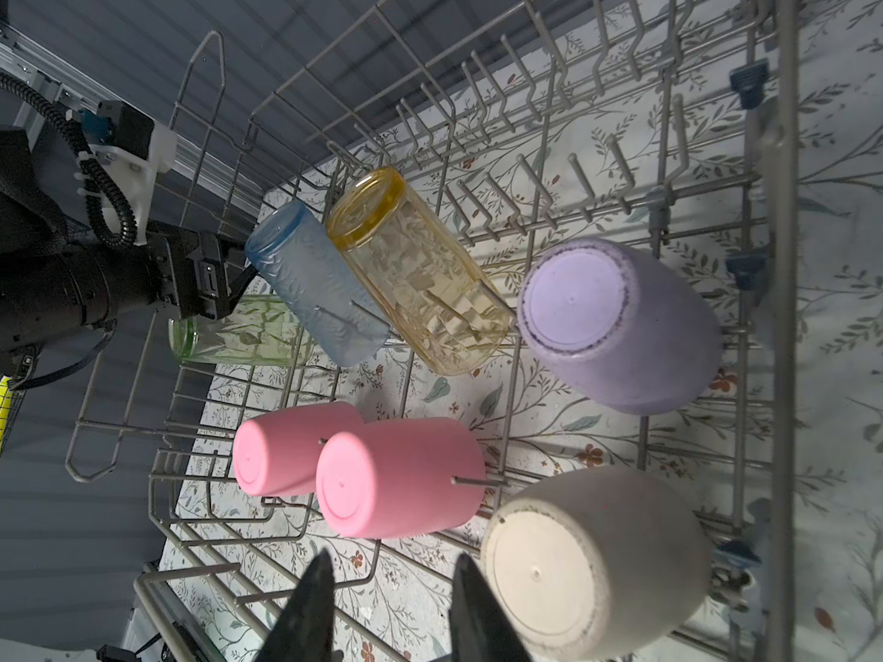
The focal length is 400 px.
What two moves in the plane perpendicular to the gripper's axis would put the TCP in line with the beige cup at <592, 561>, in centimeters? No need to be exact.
Right 7 cm; down 4 cm.
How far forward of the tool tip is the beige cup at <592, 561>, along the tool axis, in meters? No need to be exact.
0.03 m.
